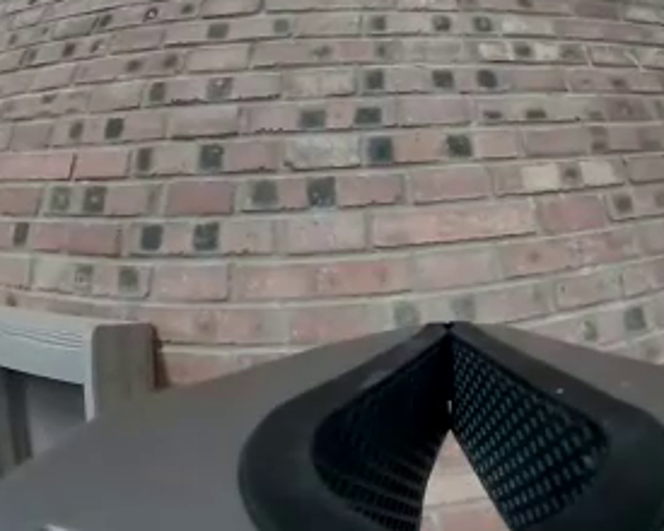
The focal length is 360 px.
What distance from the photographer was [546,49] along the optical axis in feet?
1.548

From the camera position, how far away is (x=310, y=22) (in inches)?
21.05

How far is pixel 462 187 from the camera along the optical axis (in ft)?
1.572

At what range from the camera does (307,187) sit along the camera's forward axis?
1.672ft

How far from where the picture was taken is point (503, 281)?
46.4cm

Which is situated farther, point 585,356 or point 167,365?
point 167,365

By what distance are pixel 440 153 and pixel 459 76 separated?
0.466ft

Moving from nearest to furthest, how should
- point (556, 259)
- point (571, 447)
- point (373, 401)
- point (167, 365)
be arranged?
point (571, 447) < point (373, 401) < point (556, 259) < point (167, 365)

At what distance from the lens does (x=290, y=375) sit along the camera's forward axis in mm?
85

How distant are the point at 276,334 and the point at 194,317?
0.114 meters

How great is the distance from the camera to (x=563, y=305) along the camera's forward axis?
0.448m

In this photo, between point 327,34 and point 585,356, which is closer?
point 585,356

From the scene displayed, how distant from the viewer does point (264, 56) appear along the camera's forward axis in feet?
1.767

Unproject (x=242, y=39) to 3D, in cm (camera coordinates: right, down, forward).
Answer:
(-17.1, -36.2, 54.9)

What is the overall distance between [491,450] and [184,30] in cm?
72.5

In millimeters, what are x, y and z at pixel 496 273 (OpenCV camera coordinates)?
(216, 20, 465)

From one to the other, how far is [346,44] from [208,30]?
0.251 m

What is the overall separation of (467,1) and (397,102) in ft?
0.854

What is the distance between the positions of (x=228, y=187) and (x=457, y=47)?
0.424 meters

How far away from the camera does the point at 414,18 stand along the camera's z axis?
0.509 metres

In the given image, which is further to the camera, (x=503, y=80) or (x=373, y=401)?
(x=503, y=80)

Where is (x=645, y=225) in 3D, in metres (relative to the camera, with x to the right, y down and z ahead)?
(0.476, -0.032, 0.431)

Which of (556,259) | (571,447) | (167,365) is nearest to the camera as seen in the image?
(571,447)
